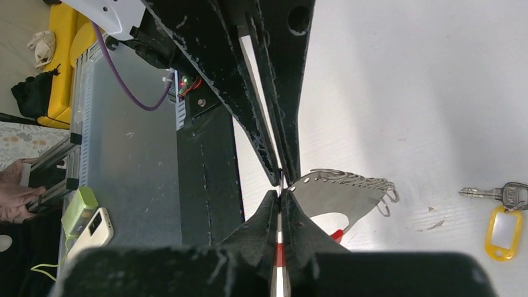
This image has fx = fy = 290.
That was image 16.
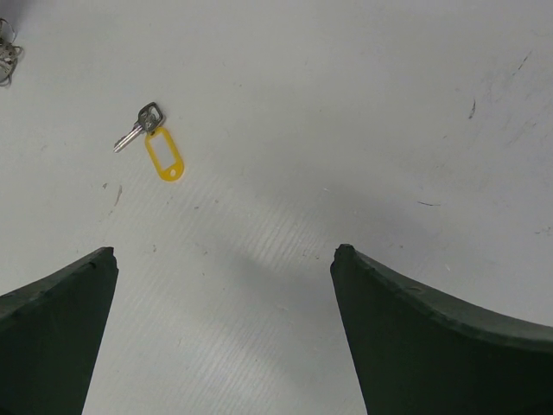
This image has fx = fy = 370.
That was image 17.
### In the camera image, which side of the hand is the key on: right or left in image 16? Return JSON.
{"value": "right"}

